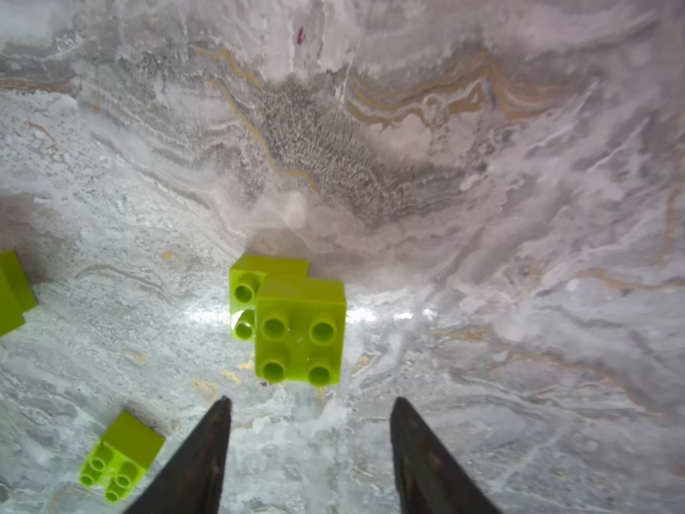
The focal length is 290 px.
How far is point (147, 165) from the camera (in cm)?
13.0
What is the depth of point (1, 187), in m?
0.141
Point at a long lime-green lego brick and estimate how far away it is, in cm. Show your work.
Position in the image: (125, 450)
Edge pixels: (96, 442), (144, 475)
Size in pixels = √((144 - 96)² + (475 - 442)²) = 58 px
Real size ≈ 3.1 cm
Depth = focal length · real size / size in pixels = 290 · 3.1 / 58 = 15.5 cm
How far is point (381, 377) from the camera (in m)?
0.149
